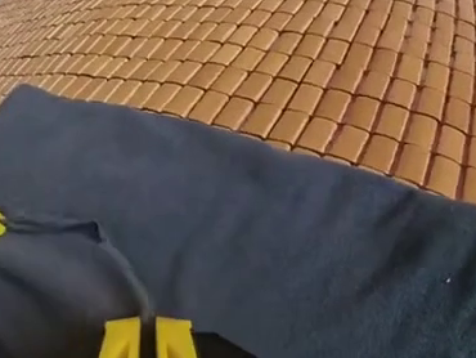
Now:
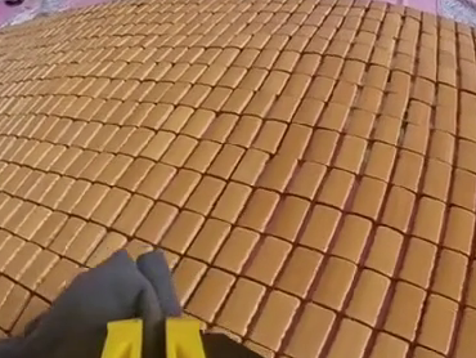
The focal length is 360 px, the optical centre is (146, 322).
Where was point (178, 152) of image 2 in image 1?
[247, 60]
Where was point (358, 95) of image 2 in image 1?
[409, 28]
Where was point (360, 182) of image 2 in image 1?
[422, 90]
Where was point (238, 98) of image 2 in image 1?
[299, 21]
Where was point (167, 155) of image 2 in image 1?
[237, 61]
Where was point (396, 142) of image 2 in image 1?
[448, 64]
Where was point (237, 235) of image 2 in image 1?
[315, 122]
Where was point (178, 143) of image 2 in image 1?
[245, 53]
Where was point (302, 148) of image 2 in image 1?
[366, 62]
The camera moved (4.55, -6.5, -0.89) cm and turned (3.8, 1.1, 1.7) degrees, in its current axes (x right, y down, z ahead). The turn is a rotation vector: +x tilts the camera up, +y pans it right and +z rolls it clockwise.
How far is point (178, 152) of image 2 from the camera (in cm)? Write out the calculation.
Match in image 1: (247, 60)
Lens distortion: too large to triangulate
Depth by eye ~ 26.5 cm
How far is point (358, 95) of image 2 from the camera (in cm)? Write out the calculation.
Match in image 1: (409, 28)
Lens distortion: too large to triangulate
Depth by eye ~ 22.9 cm
